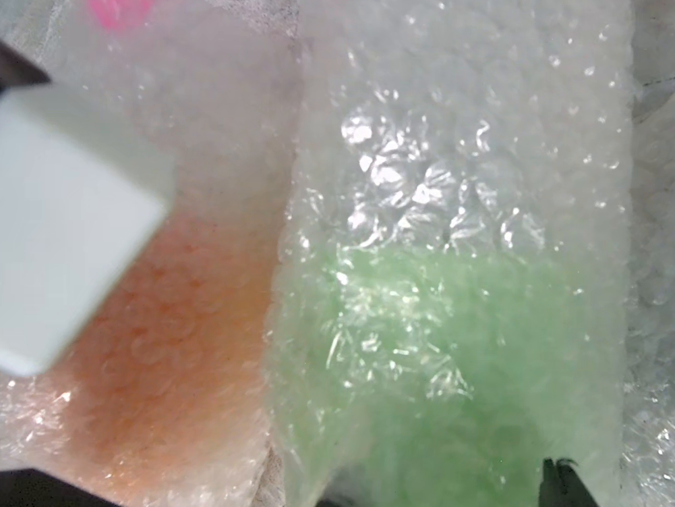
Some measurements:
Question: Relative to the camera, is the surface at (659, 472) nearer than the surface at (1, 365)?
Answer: no

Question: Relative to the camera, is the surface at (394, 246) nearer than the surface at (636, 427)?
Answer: yes

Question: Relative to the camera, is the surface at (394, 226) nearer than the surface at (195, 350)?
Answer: yes

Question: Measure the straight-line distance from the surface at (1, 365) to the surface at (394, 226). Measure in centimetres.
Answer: approx. 6.0 centimeters

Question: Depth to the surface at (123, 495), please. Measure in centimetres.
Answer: approx. 19.3 centimeters

